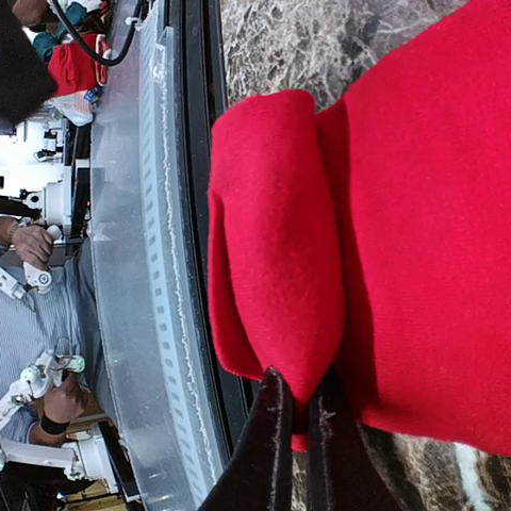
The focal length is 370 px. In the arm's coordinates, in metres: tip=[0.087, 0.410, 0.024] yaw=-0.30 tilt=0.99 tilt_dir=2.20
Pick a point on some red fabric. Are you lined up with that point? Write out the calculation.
Red fabric: pixel (442, 231)
Spot straight below the gripper: (336, 375)
Error right in the image: about 0.028 m
Error up in the image: about 0.036 m
Image right, in the arm's axes = (cos(yaw), sin(yaw)) = (cos(-0.30), sin(-0.30)) = (0.955, -0.296)
Image up, in the arm's axes = (-sin(yaw), cos(yaw)) = (0.296, 0.955)
Move = error right * image right + error up * image up = 0.028 * (0.955, -0.296) + 0.036 * (0.296, 0.955) = (0.037, 0.026) m
Goal = tip + move = (0.087, 0.410) + (0.037, 0.026) = (0.124, 0.436) m
Length of the move = sqrt(0.037^2 + 0.026^2) = 0.045 m
Lined up (within 0.02 m)? 0.045 >= 0.02, so no
